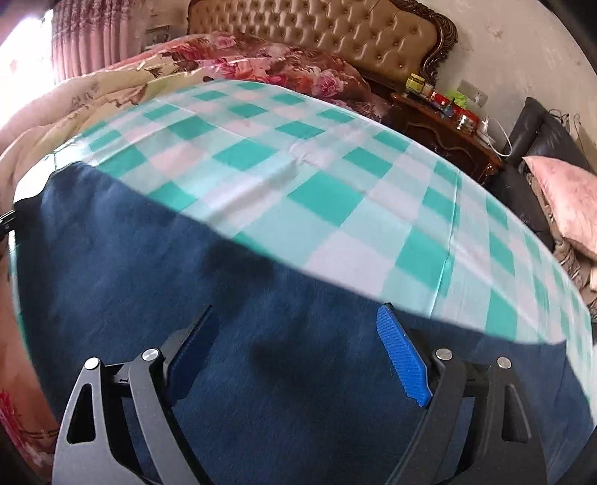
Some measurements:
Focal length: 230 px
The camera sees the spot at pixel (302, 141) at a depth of 28 centimeters.
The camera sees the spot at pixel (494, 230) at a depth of 25 centimeters.
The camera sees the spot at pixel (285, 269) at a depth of 15 centimeters.
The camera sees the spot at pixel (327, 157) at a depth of 27 centimeters.
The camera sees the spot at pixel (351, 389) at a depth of 11 centimeters.
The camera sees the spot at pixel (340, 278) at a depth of 17 centimeters.
